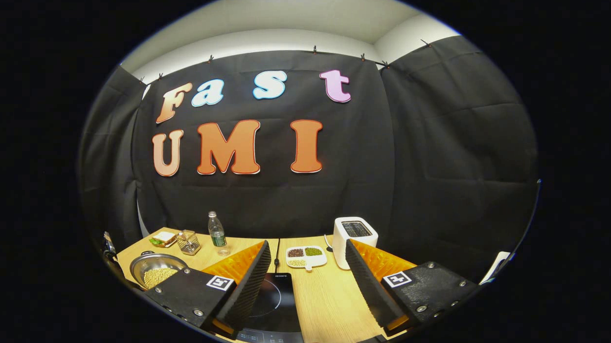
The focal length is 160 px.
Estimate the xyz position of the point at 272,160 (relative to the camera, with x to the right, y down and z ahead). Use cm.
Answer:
(-16.9, -6.7, 79.4)

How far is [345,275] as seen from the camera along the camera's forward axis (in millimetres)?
412

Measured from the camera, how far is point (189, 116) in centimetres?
70.5

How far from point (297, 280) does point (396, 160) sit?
36.50 inches

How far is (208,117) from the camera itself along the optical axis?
0.732m

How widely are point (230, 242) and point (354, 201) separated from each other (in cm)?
73.9

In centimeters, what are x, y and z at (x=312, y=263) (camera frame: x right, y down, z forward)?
(2.6, 39.4, 49.5)

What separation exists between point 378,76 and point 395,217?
1144 millimetres

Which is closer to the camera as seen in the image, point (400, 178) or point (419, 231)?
point (419, 231)

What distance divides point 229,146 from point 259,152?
171 mm

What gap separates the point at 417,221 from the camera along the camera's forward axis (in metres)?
0.698

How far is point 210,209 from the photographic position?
0.752 m

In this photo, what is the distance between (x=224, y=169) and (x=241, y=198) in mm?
195

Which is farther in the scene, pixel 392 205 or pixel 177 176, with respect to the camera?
pixel 392 205

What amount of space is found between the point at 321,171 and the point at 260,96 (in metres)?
0.598

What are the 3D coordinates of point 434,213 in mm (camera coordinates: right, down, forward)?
(697, 255, 600)

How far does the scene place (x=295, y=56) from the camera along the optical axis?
812 mm

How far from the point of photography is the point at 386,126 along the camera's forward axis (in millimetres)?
869

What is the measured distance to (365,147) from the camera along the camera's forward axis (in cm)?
85.9

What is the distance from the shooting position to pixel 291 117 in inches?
31.69
